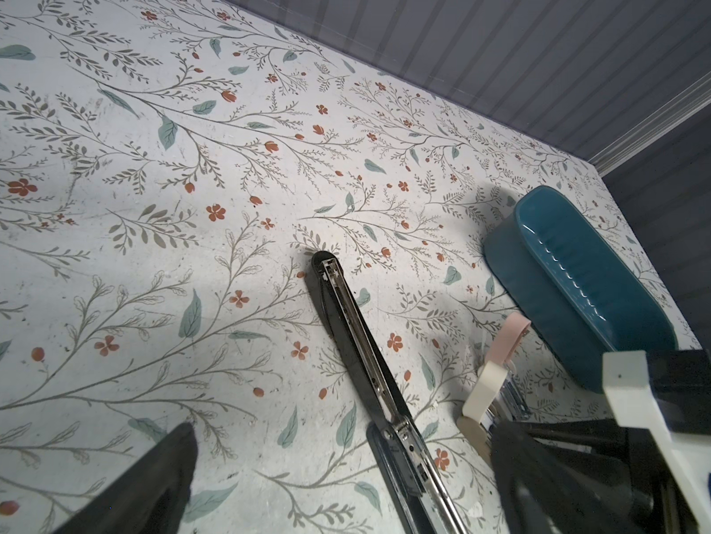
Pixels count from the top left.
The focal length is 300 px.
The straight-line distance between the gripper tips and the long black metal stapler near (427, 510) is 17.7cm.
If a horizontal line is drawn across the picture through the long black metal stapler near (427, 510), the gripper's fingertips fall above it.
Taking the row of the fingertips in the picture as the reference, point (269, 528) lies below it.
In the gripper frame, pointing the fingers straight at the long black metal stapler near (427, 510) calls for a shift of 6.2cm right and 15.6cm down.
